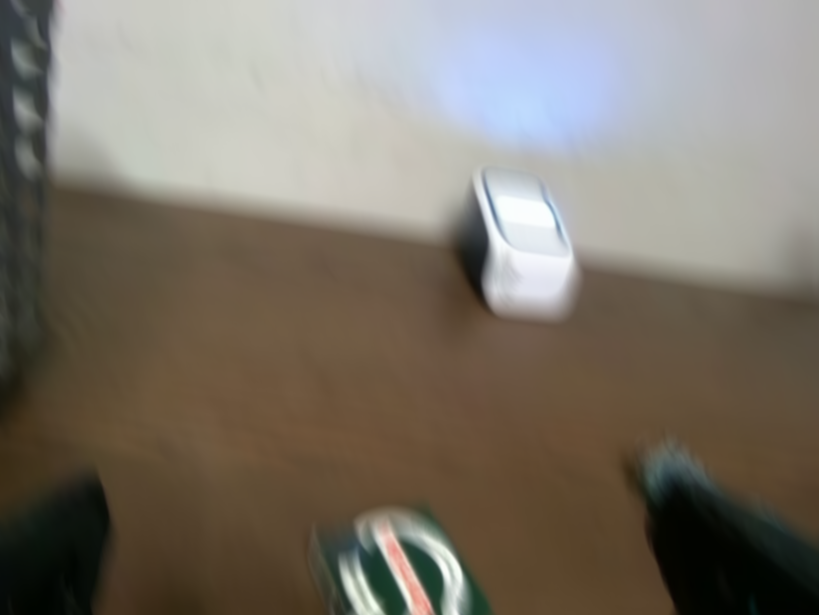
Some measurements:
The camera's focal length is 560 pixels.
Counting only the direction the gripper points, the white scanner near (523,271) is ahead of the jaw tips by 39.0 cm.
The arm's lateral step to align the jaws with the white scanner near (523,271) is 12.5 cm to the right.
